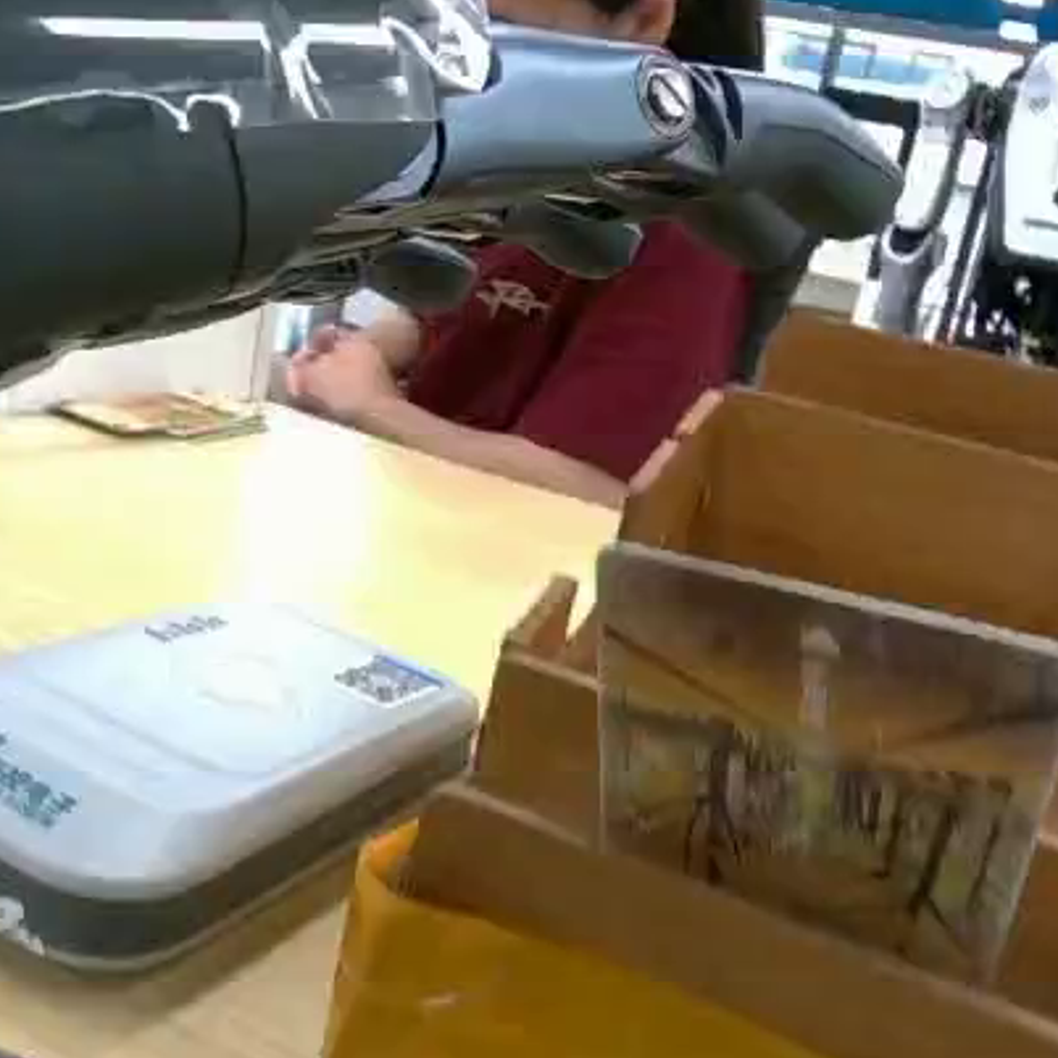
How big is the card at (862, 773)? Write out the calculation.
Physical span ≈ 5.1 cm
Edge pixels: (601, 709), (1041, 818)
Span in pixels = sqrt((1041 - 601)^2 + (818 - 709)^2) = 453 px
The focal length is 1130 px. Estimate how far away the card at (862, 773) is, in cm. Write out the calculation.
Distance = focal length * physical span / span in pixels = 1130 * 5.1 / 453 = 12.7 cm
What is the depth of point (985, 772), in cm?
12.1
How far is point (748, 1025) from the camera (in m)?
0.139
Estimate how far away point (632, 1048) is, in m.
0.142
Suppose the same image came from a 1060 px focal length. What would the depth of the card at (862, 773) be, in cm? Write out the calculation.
Distance = focal length * physical span / span in pixels = 1060 * 5.1 / 453 = 11.9 cm
